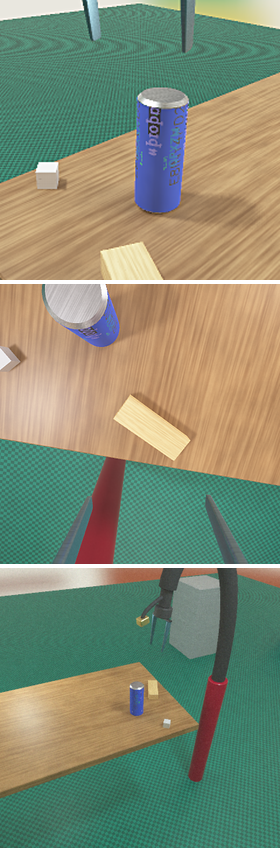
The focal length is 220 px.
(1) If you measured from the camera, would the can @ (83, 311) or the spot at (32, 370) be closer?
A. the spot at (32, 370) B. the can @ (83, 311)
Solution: B
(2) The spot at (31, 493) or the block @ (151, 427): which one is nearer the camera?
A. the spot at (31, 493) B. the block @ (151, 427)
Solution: B
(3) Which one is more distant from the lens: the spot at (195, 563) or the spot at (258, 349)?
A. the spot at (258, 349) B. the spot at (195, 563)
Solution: B
